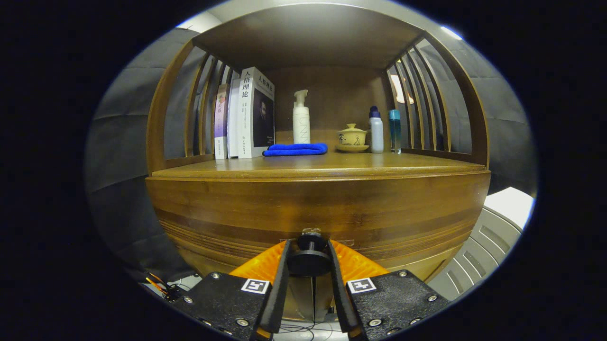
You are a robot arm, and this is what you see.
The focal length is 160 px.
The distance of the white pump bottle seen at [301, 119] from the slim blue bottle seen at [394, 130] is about 258 mm.
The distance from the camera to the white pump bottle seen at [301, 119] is 370 mm.
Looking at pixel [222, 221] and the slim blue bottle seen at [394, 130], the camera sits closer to pixel [222, 221].
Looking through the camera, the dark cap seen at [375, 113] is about 340 mm away.
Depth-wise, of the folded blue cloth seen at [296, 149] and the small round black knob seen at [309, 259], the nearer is the small round black knob.
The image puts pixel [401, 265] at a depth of 150 mm.
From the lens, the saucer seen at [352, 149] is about 354 mm away.
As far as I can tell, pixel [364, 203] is 146 mm from the camera.
